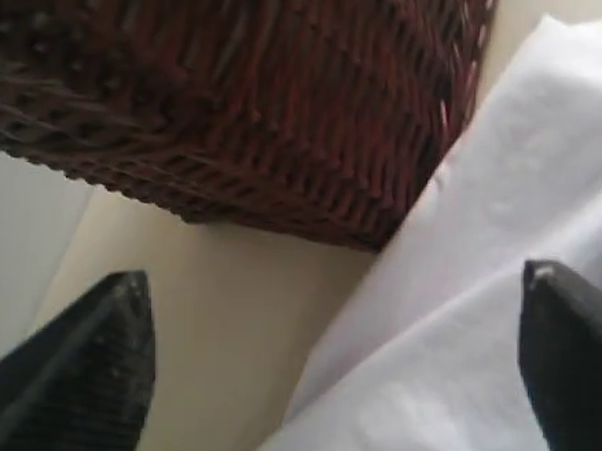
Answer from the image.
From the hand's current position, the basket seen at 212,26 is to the left.
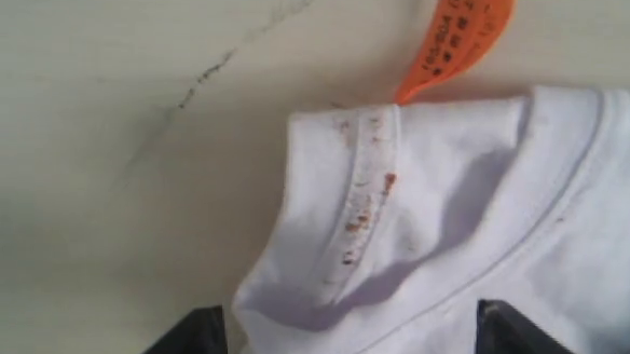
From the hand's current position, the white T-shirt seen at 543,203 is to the right.
